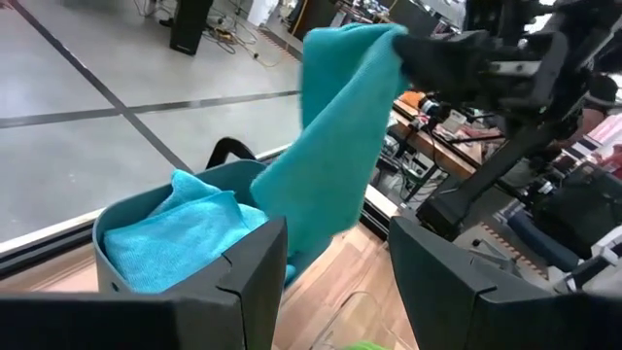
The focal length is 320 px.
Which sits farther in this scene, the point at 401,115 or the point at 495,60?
the point at 401,115

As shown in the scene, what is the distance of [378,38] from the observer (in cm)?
28.3

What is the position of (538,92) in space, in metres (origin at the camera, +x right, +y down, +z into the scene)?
(0.175, -0.066, 0.241)

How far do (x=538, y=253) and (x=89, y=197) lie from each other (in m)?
2.929

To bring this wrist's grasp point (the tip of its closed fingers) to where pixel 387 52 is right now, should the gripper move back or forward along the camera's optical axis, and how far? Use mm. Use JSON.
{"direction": "forward", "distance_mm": 167}

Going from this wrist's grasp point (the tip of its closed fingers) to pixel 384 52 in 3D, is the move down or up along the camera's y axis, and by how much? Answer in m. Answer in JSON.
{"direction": "up", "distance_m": 0.128}

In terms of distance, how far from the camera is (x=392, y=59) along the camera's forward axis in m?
0.278

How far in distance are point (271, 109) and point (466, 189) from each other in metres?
2.645

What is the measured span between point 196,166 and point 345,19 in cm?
443.4

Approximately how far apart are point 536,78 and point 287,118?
294.2cm

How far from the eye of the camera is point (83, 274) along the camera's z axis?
36.7 cm

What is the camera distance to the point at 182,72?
2783 millimetres

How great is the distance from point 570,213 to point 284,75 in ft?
10.634

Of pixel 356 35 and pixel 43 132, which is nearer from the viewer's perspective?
pixel 356 35

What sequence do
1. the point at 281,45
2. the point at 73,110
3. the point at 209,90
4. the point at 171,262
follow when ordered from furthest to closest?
the point at 281,45
the point at 209,90
the point at 73,110
the point at 171,262

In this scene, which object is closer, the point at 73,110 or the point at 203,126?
the point at 73,110

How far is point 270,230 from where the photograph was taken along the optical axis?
9.0 centimetres

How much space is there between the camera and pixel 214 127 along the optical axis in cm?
236.2

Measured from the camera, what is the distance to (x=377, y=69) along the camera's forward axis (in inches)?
10.71

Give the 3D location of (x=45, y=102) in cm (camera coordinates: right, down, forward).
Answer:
(-149.6, -41.9, 173.8)

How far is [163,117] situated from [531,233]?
2.840 meters

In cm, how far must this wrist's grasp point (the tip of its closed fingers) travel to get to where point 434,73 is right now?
23.5

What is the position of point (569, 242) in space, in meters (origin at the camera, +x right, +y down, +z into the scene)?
(1.894, 0.481, 2.300)

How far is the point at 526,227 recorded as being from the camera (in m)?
2.417

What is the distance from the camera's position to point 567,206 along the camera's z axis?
7.655 feet

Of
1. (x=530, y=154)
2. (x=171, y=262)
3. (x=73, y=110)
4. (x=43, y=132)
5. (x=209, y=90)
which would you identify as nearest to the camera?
(x=171, y=262)

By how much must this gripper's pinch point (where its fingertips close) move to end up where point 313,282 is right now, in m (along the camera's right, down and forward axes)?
(-0.009, 0.159, 0.425)
